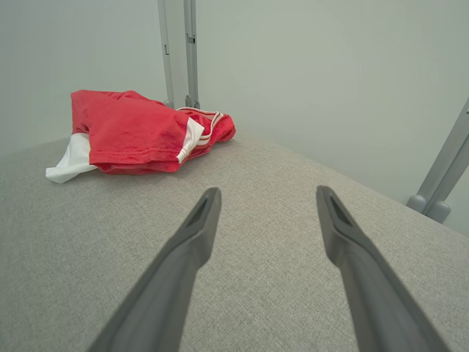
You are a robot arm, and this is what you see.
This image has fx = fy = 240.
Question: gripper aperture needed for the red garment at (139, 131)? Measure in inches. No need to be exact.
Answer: 4 in.

